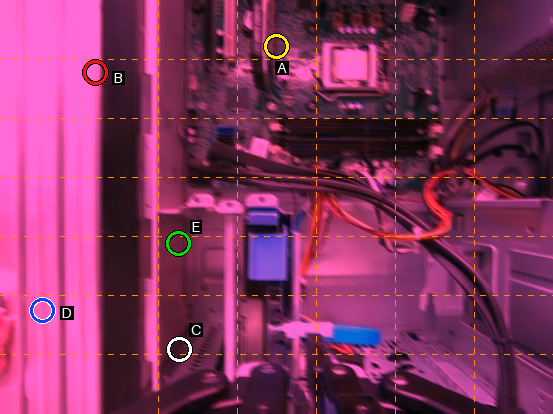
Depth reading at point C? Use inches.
11.2 inches.
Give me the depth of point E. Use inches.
12.3 inches.
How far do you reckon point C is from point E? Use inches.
3.6 inches.
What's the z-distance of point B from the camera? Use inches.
13.6 inches.
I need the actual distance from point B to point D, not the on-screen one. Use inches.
9.9 inches.
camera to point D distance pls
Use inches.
13.6 inches.
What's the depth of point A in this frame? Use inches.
12.9 inches.
